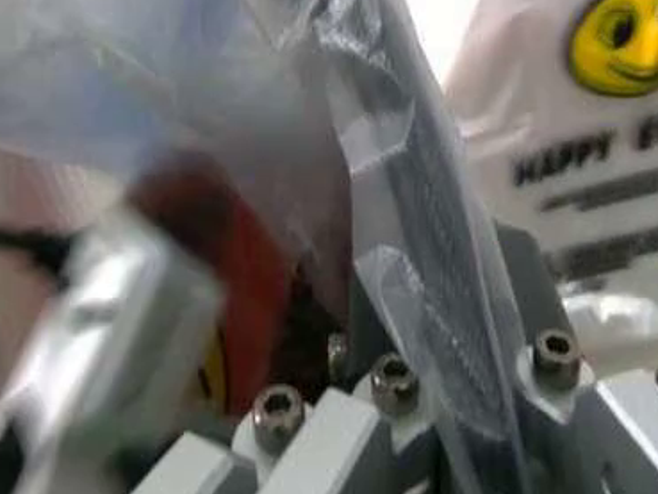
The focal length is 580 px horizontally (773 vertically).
Looking through the camera, point (52, 461) is about 149 mm away.
Ranking point (193, 302) and point (485, 8) by depth, the farther comes out as point (485, 8).
The range from the camera to point (523, 25) is 398 mm.
Point (47, 366) sits 158 mm from the camera.
Point (496, 88) lies at roughly 422 mm from the camera.
The camera sees point (500, 9) at a depth of 403 mm.
The distance from point (47, 366) to point (523, 25) is 350 mm.
